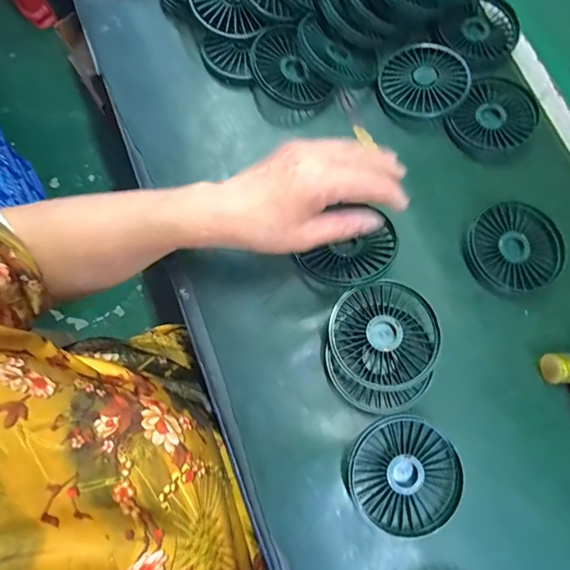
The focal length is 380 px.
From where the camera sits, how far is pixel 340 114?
0.38m

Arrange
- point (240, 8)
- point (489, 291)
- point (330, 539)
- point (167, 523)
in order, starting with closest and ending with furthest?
point (167, 523), point (330, 539), point (489, 291), point (240, 8)

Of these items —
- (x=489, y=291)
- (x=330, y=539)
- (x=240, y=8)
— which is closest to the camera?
(x=330, y=539)

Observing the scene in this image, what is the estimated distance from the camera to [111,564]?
0.17 m

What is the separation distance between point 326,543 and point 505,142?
0.39 m

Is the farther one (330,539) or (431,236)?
(431,236)

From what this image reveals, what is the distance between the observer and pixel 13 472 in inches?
6.28

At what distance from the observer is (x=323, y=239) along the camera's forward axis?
10.52 inches

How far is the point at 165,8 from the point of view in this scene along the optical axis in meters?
0.40

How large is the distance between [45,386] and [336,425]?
21.3 centimetres

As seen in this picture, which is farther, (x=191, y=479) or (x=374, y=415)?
(x=374, y=415)

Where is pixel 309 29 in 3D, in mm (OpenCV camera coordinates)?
(24, -250, 369)

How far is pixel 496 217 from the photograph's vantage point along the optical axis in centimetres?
34.7

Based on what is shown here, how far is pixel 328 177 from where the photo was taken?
0.24m

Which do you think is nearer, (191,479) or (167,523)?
(167,523)

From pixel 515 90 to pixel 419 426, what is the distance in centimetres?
34.1

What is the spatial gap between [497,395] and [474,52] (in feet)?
1.14

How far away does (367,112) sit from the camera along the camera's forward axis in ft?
1.24

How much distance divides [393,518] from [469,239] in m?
0.24

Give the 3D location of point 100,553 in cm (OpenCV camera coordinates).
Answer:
(-8.3, 12.1, 17.0)

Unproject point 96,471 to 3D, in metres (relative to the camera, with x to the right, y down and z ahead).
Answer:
(-0.093, 0.093, 0.188)

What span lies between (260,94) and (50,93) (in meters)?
1.15

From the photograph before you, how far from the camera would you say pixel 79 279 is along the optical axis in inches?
12.37
